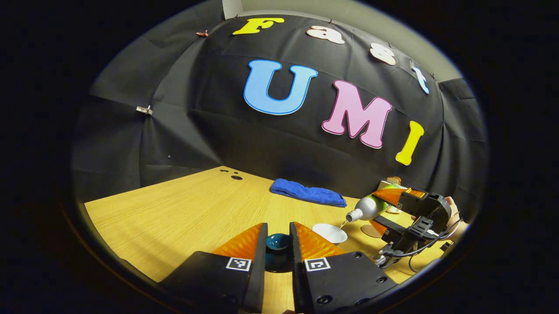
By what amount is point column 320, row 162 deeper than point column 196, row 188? 0.347 m.
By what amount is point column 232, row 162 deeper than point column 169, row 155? 0.218 m.
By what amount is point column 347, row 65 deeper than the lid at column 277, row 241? 0.484 m.
